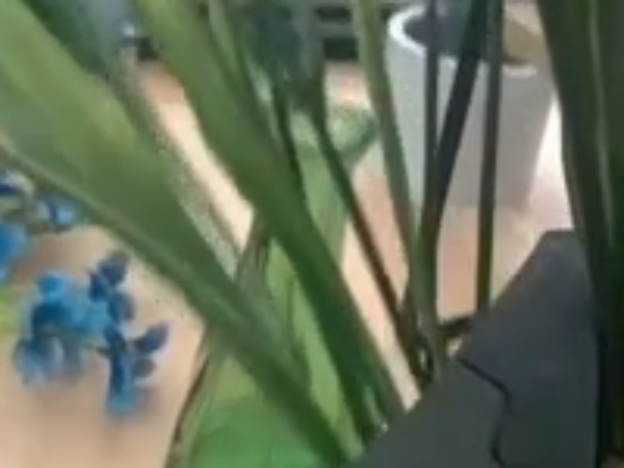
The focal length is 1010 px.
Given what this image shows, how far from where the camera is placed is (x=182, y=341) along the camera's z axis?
0.404 m

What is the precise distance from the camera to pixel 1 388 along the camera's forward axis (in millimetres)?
375

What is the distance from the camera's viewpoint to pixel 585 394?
0.224 ft

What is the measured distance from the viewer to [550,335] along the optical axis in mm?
77

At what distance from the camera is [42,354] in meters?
0.363
